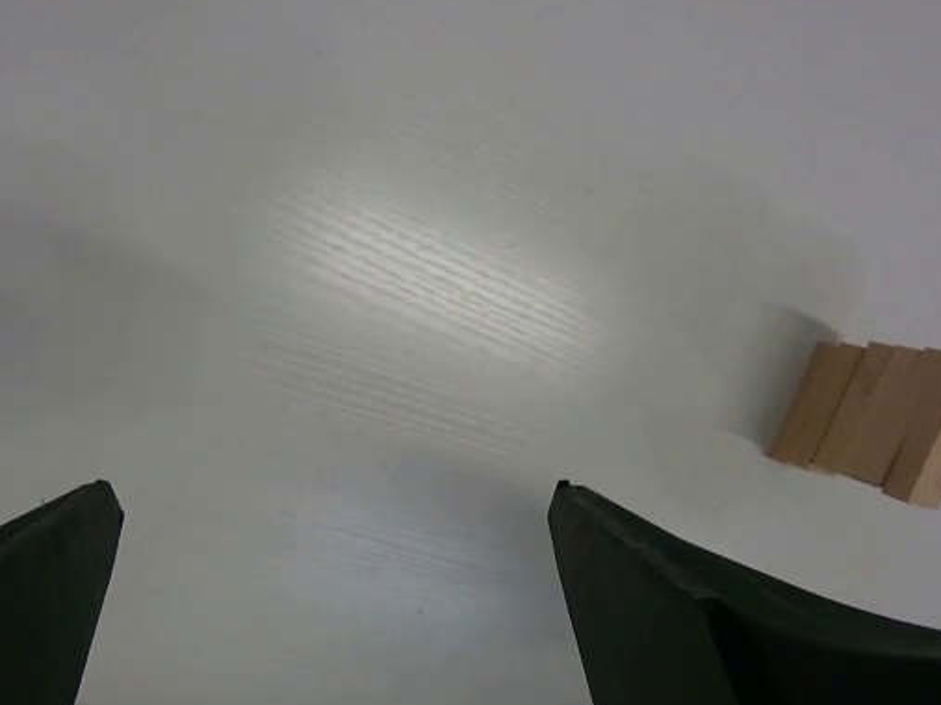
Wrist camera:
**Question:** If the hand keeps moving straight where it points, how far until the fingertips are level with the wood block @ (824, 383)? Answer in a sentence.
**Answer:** Projected onto the approach axis, the distance from the fingertips to the wood block @ (824, 383) comes to 19.3 cm.

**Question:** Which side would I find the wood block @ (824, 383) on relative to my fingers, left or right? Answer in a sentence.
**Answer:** Measured against the claw, the wood block @ (824, 383) lies right.

